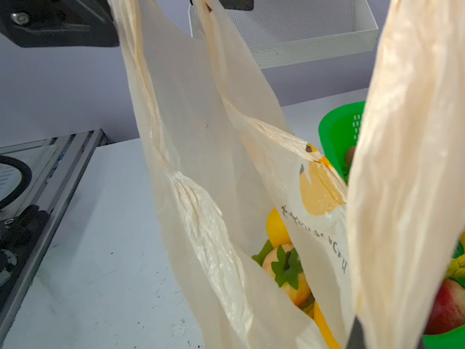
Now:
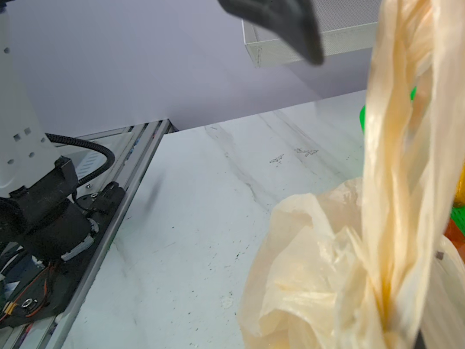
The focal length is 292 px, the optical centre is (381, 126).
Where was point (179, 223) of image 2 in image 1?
[119, 248]
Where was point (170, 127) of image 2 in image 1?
[103, 138]
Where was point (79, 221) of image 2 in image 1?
out of view
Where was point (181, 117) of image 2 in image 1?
[117, 127]
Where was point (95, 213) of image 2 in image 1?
[10, 244]
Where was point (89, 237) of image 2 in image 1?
[5, 272]
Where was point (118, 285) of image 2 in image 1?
[45, 324]
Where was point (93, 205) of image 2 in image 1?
[7, 234]
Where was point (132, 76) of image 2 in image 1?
[55, 82]
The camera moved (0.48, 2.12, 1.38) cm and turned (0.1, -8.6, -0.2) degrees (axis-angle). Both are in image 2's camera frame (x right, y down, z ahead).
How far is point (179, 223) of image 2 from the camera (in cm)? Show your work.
In image 1: (119, 248)
Lens distortion: small, but non-square pixels can throw off triangulation
Estimated depth ≈ 44.7 cm
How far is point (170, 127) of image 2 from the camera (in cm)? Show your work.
In image 1: (103, 138)
Lens distortion: small
With the camera's turn undone = (103, 138) rotated by (-0.1, 8.6, 0.2) degrees = (177, 136)
Disparity in y = 136 - 127 = 9 px, too small to triangulate
Estimated depth ≈ 67.4 cm
